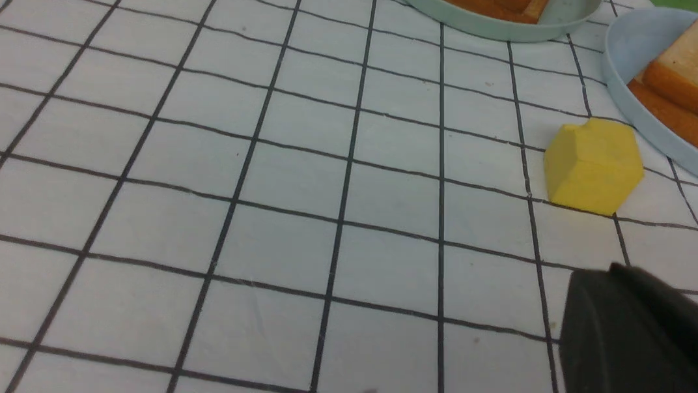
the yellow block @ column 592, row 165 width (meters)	0.057
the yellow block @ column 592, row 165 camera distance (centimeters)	30.1
